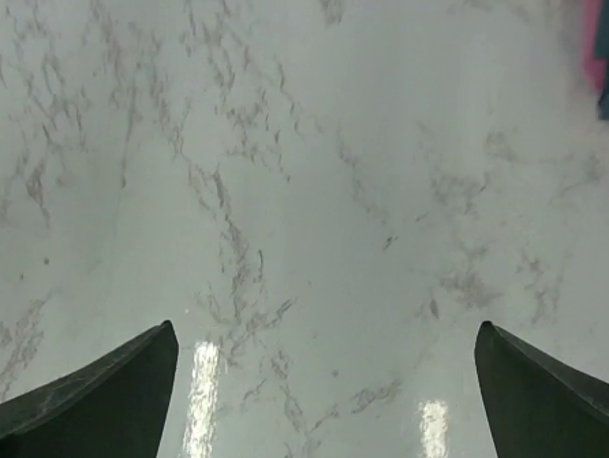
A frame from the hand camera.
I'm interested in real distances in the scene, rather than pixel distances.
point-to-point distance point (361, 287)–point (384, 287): 0.6 in
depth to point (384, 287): 14.4 in
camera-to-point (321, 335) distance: 14.5 in
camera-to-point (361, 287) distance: 14.5 in
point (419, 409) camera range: 13.7 in
